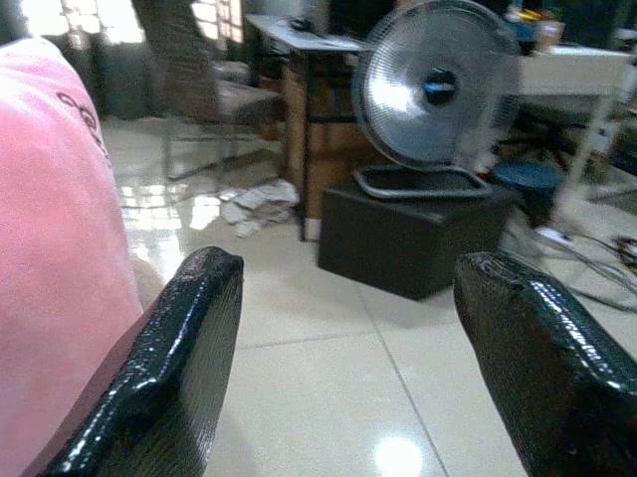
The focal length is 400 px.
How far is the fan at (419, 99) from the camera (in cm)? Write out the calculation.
Real span ≈ 43.1 cm
Edge pixels: (353, 99), (515, 99)
Apparent span = 515 − 353 = 162 px
Depth = focal length × real span / apparent span = 400 × 43.1 / 162 = 106.4 cm
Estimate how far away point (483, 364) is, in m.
0.09
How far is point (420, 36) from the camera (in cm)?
106.4
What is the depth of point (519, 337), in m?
0.07
